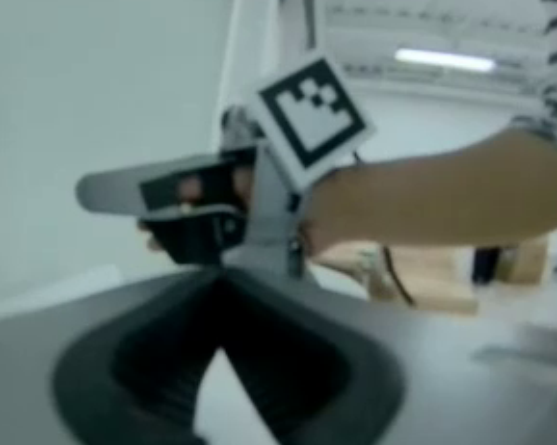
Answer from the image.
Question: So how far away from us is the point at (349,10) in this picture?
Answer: It's about 247.3 cm away.

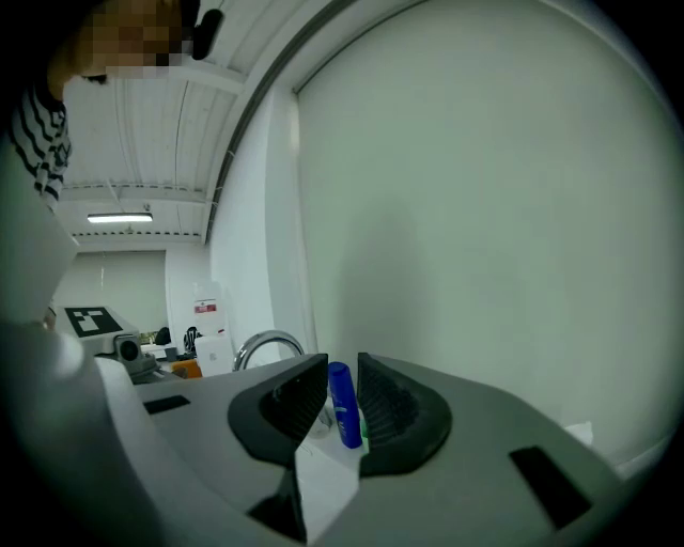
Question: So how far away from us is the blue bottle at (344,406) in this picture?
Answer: It's about 22.4 cm away.

